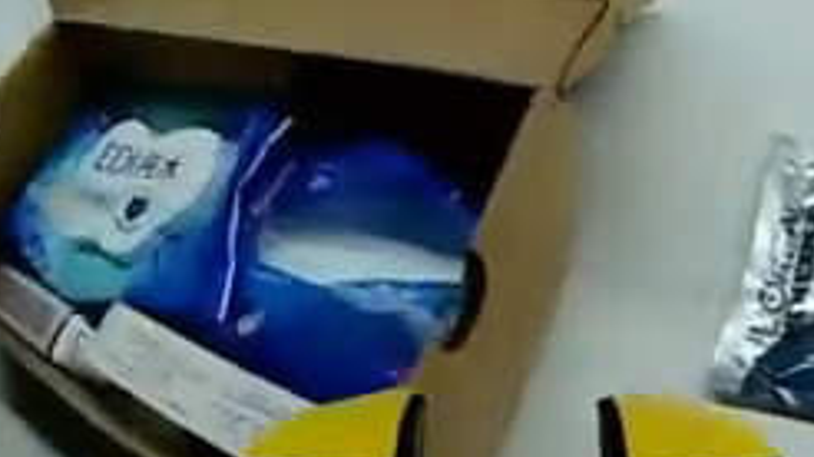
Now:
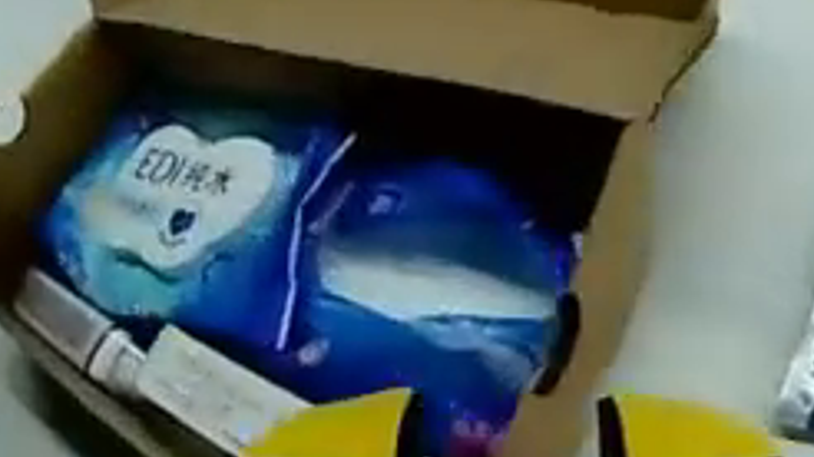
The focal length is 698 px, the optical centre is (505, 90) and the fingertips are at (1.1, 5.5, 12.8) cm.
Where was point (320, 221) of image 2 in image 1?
[261, 203]
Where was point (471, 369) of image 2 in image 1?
[392, 331]
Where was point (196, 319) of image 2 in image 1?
[148, 299]
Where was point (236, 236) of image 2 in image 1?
[183, 219]
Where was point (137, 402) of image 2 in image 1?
[100, 384]
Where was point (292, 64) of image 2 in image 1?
[241, 56]
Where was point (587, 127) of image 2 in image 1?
[500, 97]
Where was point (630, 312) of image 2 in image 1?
[559, 282]
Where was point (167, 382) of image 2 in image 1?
[116, 356]
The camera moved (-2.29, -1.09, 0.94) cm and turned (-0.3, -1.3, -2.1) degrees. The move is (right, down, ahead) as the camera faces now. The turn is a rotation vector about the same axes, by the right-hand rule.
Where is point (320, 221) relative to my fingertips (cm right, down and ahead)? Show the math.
Same point in image 1: (261, 203)
Lens distortion: too large to triangulate
Depth by eye ≈ 25.8 cm
Right of the camera ≈ -7.1 cm
Down from the camera ≈ 5.0 cm
From the fingertips = (right, down, depth) − fingertips = (-7.1, 5.0, 25.8) − (1.1, 5.5, 12.8) = (-8.2, -0.5, 13.0) cm
Between the fingers? no
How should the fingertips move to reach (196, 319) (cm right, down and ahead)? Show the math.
Same point in image 1: (148, 299)
Lens distortion: noticeable, but triangulation still works here
Corrected for the turn = (148, 299) rotated by (0.3, 1.3, 2.1) degrees = (161, 280)
Parallax in y = 280 − 319 = -39 px
Pixels from centre = 280 − 90 = 190 px
Depth = (focal length × move down − pixels from centre × move ahead) ÷ parallax = (698 × (-1.09) − 190 × 0.94) ÷ (-39) = (-760.82 − 178.6) ÷ (-39) = -939.42 ÷ (-39) = 24.1 cm
Right of the camera ≈ -11.9 cm
Down from the camera ≈ 8.9 cm
From the fingertips = (right, down, depth) − fingertips = (-11.9, 8.9, 24.1) − (1.1, 5.5, 12.8) = (-13.0, 3.4, 11.3) cm
Between the fingers? no
